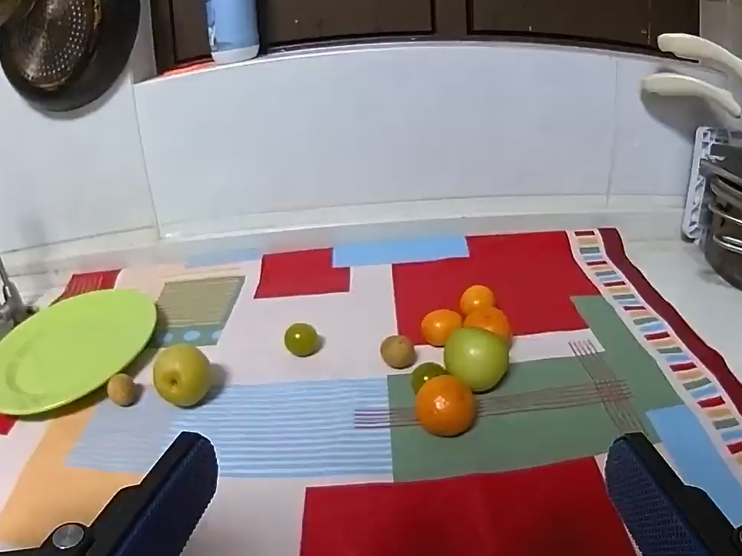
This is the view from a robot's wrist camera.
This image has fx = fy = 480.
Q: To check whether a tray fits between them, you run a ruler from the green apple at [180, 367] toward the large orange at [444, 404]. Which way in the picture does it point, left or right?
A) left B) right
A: B) right
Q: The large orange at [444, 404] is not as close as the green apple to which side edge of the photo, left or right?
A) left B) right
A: A) left
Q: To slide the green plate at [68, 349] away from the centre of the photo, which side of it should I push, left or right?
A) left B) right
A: B) right
